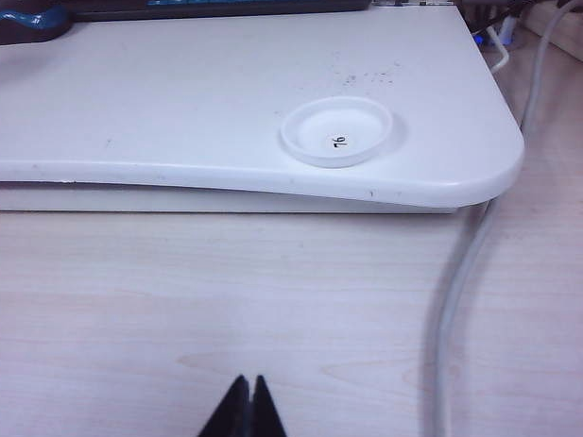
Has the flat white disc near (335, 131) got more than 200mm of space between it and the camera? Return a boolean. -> true
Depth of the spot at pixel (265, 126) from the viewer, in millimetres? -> about 284mm
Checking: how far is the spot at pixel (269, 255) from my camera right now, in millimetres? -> about 279mm
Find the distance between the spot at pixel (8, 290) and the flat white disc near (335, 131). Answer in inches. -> about 9.2in
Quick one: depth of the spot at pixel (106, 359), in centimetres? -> about 23.6cm
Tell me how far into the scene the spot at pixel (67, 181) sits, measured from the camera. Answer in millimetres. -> about 282mm
